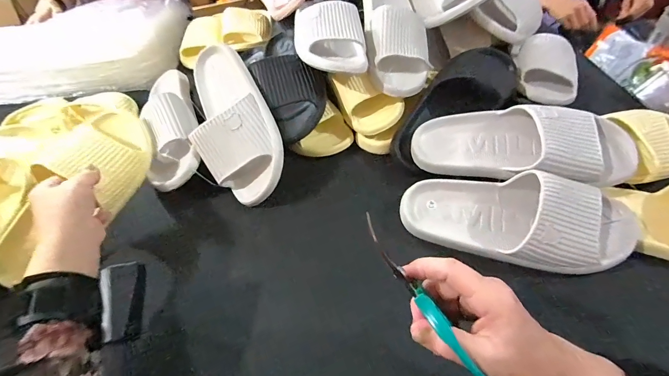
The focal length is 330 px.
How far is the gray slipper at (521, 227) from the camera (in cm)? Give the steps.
Edges: (404, 192), (636, 245)
True span across the view ≈ 29.3 cm
Span in pixels = sqrt((636 - 404)^2 + (245 - 192)^2) = 238 px
Depth = focal length * true span / span in pixels = 330 * 29.3 / 238 = 40.6 cm
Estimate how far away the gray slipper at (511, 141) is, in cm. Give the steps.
Edges: (413, 134), (637, 150)
True span across the view ≈ 30.5 cm
Span in pixels = sqrt((637 - 413)^2 + (150 - 134)^2) = 225 px
Depth = focal length * true span / span in pixels = 330 * 30.5 / 225 = 44.7 cm
